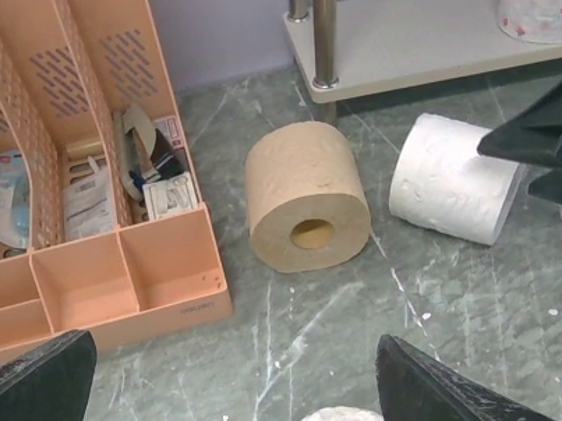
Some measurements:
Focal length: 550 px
Along the tool's pointing axis, how far past the tip is the tan roll at (307, 208)?
Answer:
around 11.0 in
State the distance between the gripper fingertips and the white paper towel roll at (449, 190).
Answer:
around 15.7 in
Tell me the sideways offset of the tan roll at (307, 208) relative to the end effector.
Answer:
right by 1.6 in
